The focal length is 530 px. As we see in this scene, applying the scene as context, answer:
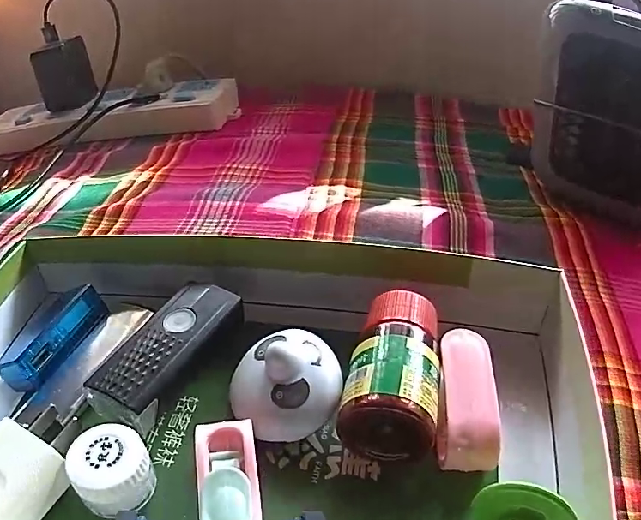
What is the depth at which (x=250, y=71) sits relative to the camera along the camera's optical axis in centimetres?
52.2

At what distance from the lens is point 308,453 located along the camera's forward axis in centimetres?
17.0

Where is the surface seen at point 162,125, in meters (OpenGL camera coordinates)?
(-0.125, 0.117, -0.422)

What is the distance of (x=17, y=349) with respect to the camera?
0.19 m

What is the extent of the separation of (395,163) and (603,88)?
155 mm

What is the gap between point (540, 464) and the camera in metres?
0.17

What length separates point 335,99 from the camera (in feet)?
1.57

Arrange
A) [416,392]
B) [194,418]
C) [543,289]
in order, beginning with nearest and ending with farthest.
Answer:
[416,392], [194,418], [543,289]

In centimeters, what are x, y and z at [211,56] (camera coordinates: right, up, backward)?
(-10.2, 21.8, -52.0)

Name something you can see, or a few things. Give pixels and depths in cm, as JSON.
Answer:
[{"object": "shallow green cardboard box", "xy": [585, 472], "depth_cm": 14.1}]

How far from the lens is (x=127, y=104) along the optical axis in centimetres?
43.0

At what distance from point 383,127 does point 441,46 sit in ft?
0.43

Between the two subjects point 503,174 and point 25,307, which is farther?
point 503,174

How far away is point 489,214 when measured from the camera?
12.09 inches

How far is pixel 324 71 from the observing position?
0.51 m

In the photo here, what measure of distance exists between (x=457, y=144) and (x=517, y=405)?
25.5 centimetres

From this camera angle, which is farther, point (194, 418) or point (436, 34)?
point (436, 34)
